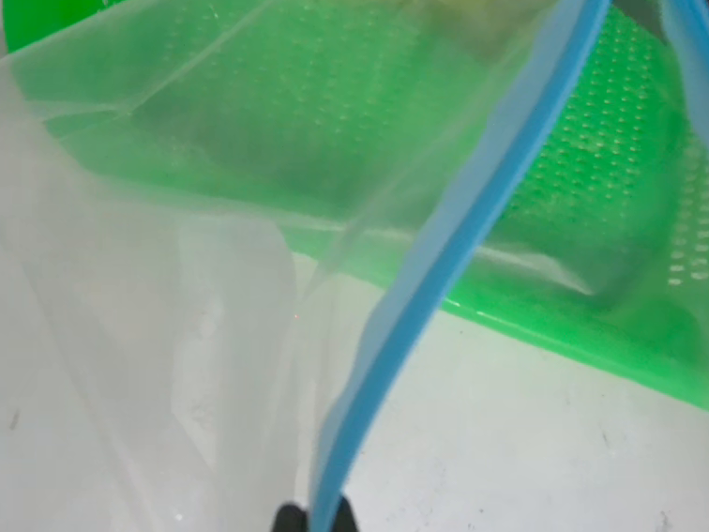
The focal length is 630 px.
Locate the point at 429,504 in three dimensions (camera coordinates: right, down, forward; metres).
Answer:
(0.035, 0.106, 0.332)

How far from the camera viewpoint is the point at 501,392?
1.147 feet

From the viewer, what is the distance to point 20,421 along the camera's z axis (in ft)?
0.877

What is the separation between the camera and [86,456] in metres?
0.276

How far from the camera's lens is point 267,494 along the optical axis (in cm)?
29.7

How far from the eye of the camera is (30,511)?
26.8 centimetres

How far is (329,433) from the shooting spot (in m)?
0.094

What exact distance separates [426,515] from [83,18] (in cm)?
26.4

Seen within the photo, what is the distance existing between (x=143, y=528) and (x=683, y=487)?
290 mm

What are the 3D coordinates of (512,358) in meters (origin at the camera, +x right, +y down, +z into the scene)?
(0.082, 0.043, 0.353)

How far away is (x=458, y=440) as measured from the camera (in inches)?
13.35

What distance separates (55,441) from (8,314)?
5.4 cm

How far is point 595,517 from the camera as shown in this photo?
36.4 cm

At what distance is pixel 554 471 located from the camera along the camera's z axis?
35.7 cm

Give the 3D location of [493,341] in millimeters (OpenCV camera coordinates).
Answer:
(72, 35, 350)
